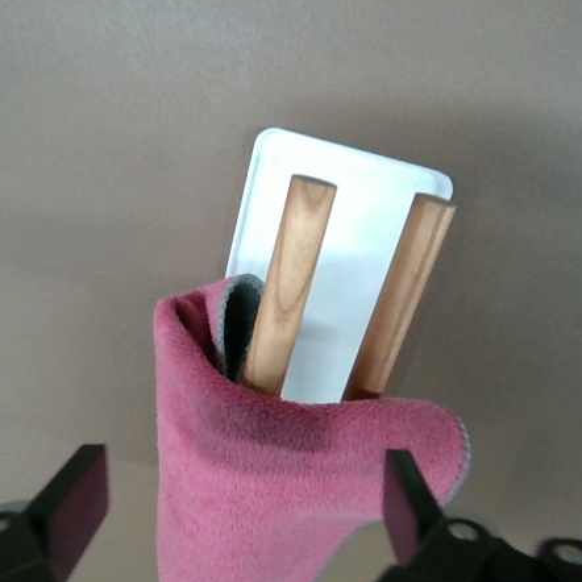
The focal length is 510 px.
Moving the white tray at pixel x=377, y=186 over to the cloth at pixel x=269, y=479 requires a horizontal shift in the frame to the left.
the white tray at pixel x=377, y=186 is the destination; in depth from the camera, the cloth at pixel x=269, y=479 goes farther
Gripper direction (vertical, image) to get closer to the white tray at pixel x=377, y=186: up.
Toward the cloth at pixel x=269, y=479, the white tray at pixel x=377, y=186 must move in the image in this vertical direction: down.
